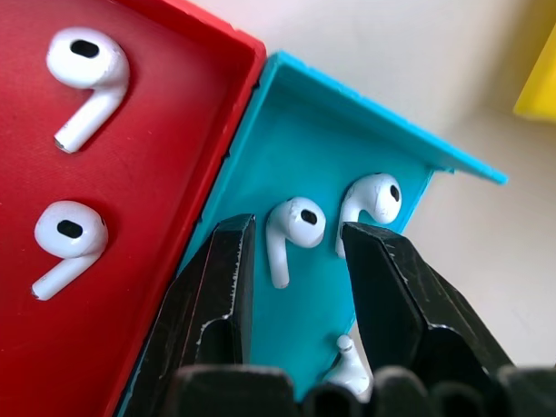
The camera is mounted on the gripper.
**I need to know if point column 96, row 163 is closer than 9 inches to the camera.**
Yes.

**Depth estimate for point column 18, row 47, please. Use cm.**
8.1 centimeters.

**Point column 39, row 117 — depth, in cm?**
8.6 centimeters.

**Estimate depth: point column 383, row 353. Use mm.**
71 millimeters.

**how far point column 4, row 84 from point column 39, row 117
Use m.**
0.010 meters.

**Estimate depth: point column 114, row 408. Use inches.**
3.8 inches.

